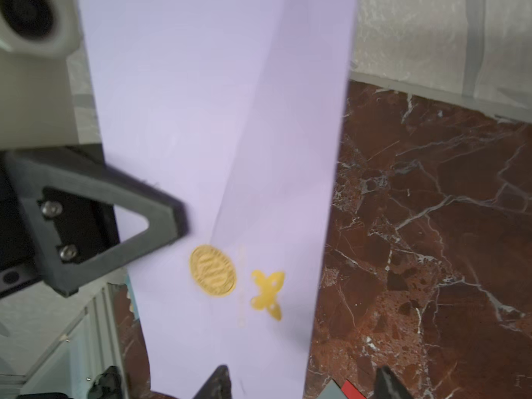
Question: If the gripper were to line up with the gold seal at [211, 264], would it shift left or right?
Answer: left

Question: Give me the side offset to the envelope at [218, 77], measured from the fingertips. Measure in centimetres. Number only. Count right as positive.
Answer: -2.8

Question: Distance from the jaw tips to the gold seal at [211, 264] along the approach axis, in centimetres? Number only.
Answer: 3.7

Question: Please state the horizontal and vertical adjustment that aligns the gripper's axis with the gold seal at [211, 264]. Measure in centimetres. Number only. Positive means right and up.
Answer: (-4.2, 2.1)

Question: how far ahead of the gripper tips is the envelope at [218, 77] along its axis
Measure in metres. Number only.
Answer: 0.035

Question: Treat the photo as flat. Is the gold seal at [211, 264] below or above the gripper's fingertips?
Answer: above

